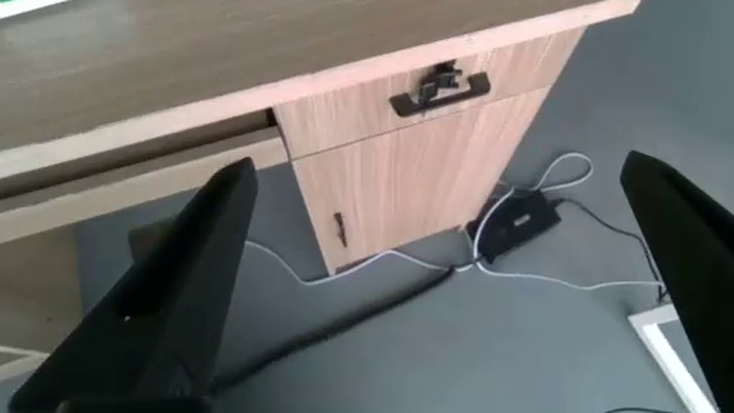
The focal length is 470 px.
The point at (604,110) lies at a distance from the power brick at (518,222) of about 48.5 cm.
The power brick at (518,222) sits 110.8 cm from the camera.
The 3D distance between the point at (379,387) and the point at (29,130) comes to 82.8 cm.
